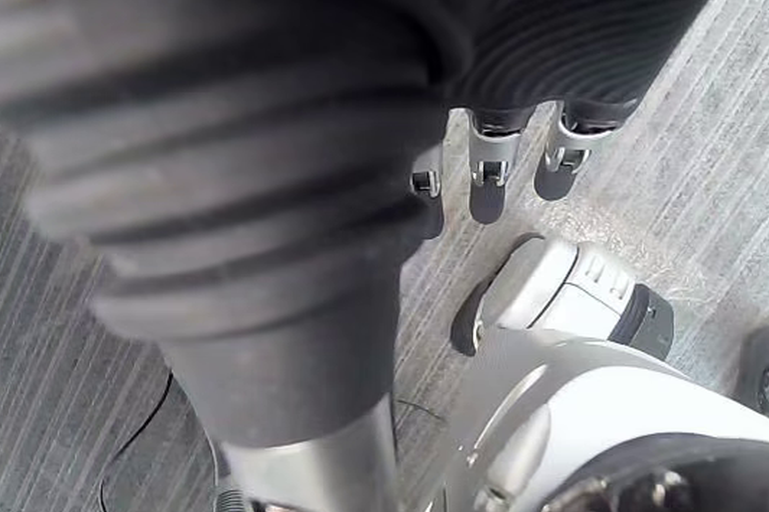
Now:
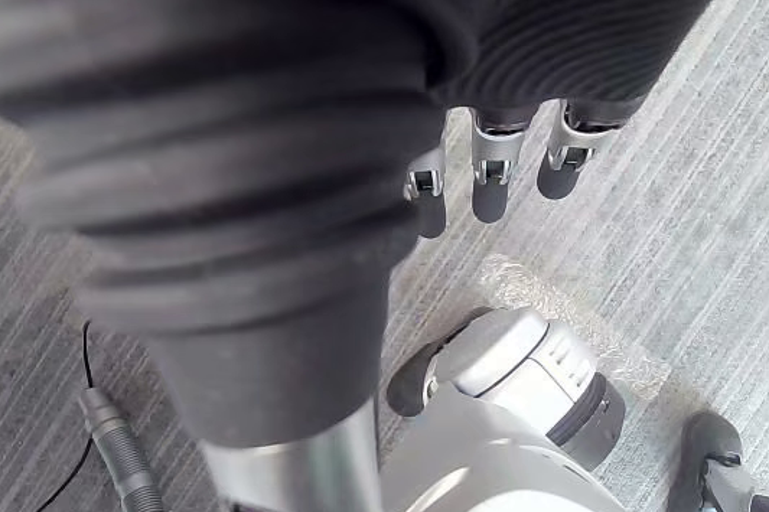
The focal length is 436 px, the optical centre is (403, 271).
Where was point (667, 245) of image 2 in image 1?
[727, 154]
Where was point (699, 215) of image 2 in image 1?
[763, 118]
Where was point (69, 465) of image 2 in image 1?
[155, 398]
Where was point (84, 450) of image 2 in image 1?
[166, 385]
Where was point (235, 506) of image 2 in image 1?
on the gripper
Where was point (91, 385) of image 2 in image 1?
hidden
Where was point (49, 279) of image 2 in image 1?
hidden
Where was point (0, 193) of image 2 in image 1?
hidden
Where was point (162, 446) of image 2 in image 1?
hidden
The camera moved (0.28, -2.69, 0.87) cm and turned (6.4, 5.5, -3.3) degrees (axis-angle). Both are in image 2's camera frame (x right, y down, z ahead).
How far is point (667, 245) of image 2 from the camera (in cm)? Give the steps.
In image 1: (727, 154)
Lens distortion: small
With the camera's turn undone = (727, 154) rotated by (-6.4, -5.5, 3.3) degrees = (665, 226)
Disparity in y = 226 - 245 = -19 px
Pixels from centre = 226 - 271 = -45 px
Depth = (focal length * move down - pixels from centre * move ahead) / disparity = (436 * (-2.69) - (-45) * 0.87) / (-19) = (-1172.84 - (-39.15)) / (-19) = -1133.69 / (-19) = 59.7 cm
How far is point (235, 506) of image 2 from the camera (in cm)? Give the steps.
In image 1: it moves with the camera, so can't triangulate
Depth by eye ~ 6.8 cm
